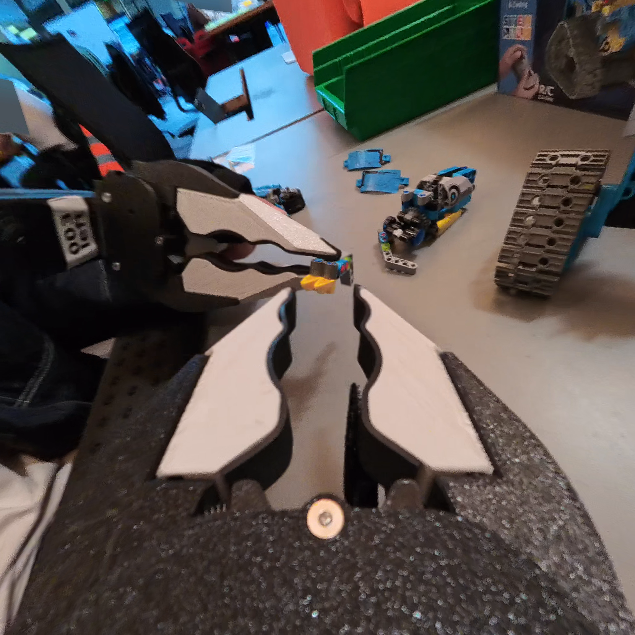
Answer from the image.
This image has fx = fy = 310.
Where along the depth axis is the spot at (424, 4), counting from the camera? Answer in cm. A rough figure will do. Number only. 54
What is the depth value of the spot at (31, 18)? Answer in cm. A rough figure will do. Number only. 468
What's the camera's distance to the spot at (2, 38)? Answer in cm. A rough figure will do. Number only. 446
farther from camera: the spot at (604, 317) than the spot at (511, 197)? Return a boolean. False
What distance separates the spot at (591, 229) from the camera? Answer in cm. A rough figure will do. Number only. 19
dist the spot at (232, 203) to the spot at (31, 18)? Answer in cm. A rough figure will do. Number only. 740
